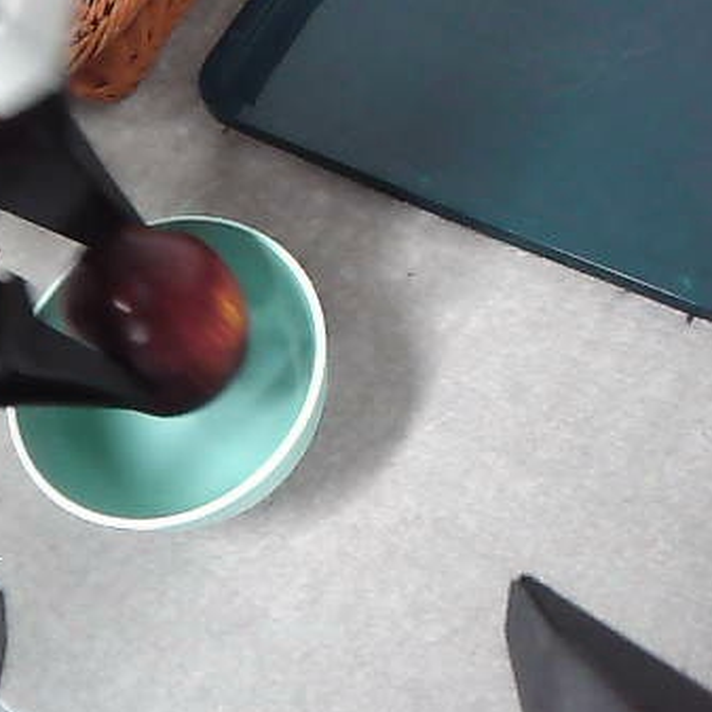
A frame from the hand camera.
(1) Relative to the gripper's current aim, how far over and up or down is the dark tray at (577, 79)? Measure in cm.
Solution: Move 13.1 centimetres right and 4.6 centimetres up.
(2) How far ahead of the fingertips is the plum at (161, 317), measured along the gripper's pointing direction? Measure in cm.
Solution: 16.9 centimetres ahead.
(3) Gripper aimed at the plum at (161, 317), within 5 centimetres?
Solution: Yep
